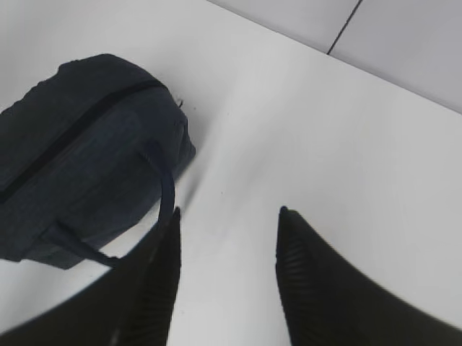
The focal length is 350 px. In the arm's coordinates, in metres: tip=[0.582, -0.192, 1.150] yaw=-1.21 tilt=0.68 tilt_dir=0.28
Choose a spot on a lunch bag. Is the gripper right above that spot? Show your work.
Lunch bag: pixel (79, 144)
Going straight down, the gripper lands at: (206, 247)
Error right in the image ≈ -0.117 m
Error up in the image ≈ 0.088 m
Image right, in the arm's axes = (cos(yaw), sin(yaw)) = (cos(-1.21), sin(-1.21)) = (0.353, -0.936)
Image up, in the arm's axes = (-sin(yaw), cos(yaw)) = (0.936, 0.353)
Move = error right * image right + error up * image up = -0.117 * (0.353, -0.936) + 0.088 * (0.936, 0.353) = (0.041, 0.141) m
Target = tip + move = (0.582, -0.192) + (0.041, 0.141) = (0.623, -0.051) m
Distance to move = sqrt(0.041^2 + 0.141^2) = 0.147 m
Lined up (within 0.02 m)? 0.147 >= 0.02, so no
